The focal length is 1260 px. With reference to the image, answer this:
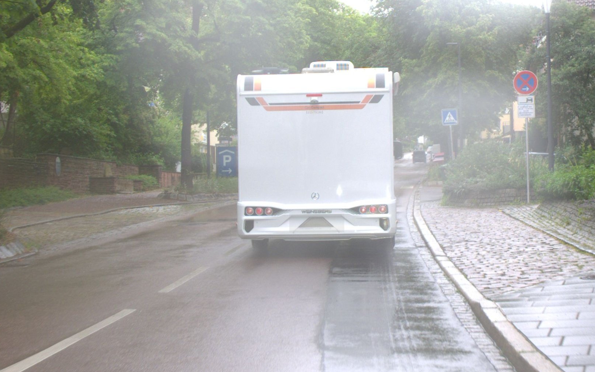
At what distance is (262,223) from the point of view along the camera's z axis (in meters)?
17.3

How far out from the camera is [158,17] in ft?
126

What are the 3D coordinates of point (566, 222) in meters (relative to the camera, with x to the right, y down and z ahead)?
(4.73, 0.63, 22.00)

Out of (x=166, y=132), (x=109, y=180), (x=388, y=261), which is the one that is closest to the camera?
(x=388, y=261)

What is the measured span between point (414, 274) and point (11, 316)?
7191 mm

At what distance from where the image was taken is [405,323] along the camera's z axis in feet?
56.3

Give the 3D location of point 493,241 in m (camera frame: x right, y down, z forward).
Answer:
(2.97, 0.84, 19.06)

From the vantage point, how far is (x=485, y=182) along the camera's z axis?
31577 mm

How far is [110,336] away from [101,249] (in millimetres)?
9186

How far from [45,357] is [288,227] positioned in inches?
332

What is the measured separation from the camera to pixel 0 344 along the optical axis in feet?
32.0

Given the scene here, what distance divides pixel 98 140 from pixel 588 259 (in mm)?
34395

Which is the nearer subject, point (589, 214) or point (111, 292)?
point (111, 292)

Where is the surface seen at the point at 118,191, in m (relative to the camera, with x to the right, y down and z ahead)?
(-5.91, 0.18, 41.45)

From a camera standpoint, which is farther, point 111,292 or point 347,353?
point 347,353

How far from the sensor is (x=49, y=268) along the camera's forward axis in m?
16.6

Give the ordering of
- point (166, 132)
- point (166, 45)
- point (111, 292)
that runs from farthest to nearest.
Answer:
point (166, 132) → point (166, 45) → point (111, 292)

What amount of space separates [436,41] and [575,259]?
45.5m

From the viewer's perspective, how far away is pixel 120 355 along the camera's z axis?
30.3ft

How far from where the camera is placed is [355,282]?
17172 mm

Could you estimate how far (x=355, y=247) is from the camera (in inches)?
676

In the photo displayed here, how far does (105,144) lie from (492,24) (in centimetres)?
1925

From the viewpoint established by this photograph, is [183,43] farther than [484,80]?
No
